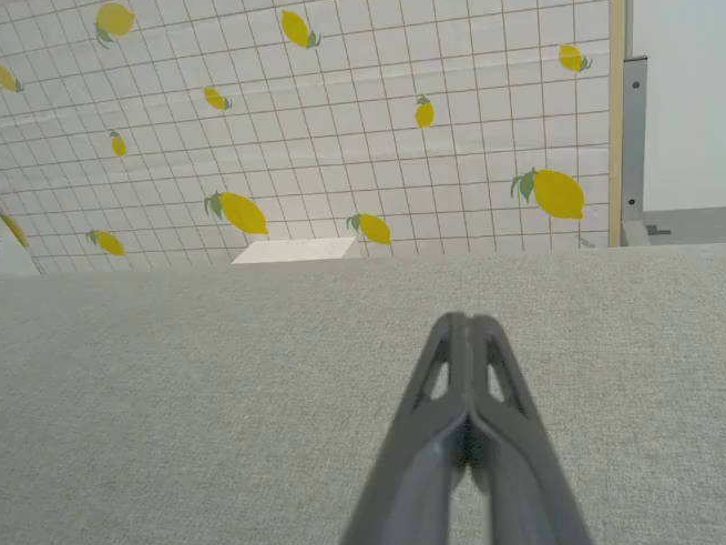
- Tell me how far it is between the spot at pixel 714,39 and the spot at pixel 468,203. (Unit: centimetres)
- approximately 48.7 centimetres
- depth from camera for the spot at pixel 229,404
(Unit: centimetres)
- approximately 32.0 centimetres
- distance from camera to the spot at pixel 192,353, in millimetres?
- approximately 378 millimetres
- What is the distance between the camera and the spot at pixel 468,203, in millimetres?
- approximately 923 millimetres
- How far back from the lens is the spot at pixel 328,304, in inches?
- approximately 15.8 inches
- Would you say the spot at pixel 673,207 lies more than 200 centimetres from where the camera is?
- no
